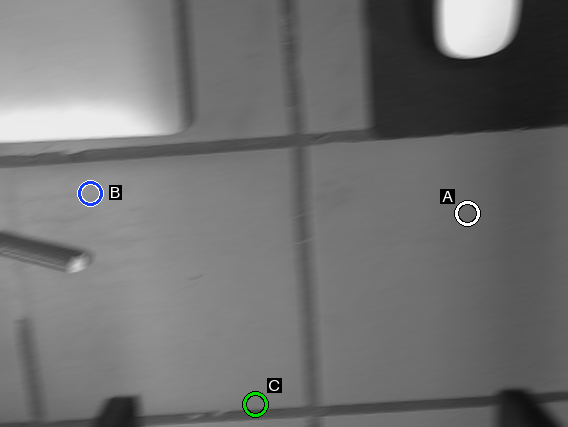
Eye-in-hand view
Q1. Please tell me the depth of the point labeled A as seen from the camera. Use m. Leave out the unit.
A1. 0.490

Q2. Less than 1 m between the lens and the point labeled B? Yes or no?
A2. yes

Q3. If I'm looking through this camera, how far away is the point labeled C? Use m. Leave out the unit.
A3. 0.528

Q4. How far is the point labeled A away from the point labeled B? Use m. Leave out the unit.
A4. 0.312

